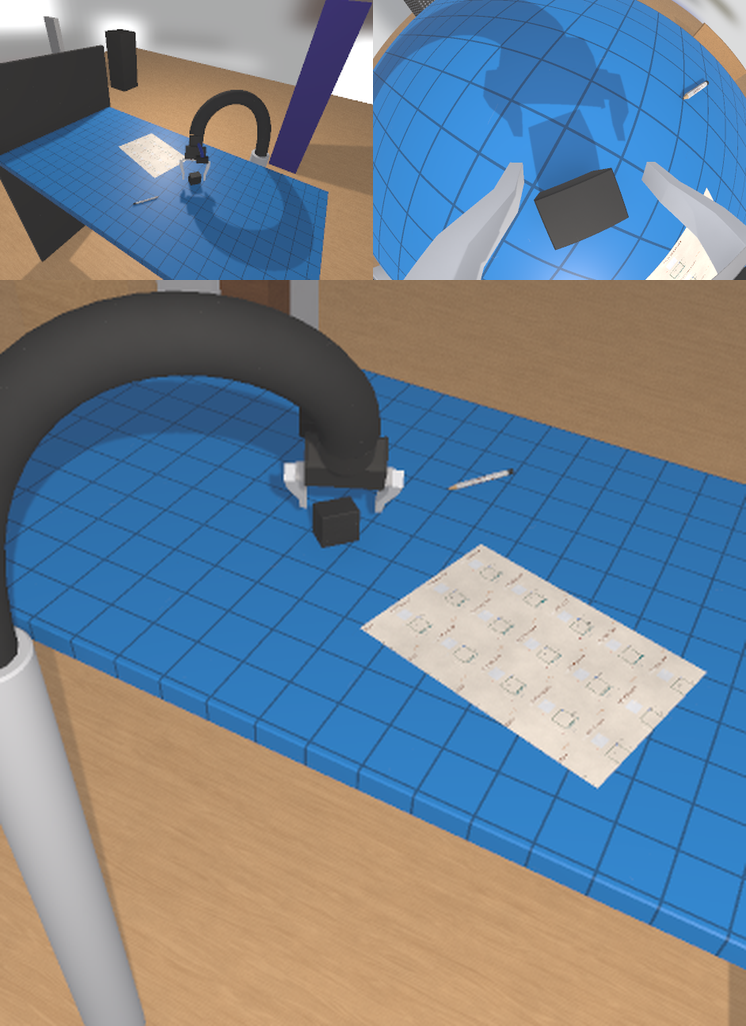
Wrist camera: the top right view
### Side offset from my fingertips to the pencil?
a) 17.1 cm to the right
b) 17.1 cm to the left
a)

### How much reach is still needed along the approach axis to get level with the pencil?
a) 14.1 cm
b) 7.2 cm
b)

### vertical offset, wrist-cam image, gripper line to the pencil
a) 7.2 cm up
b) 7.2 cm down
a)

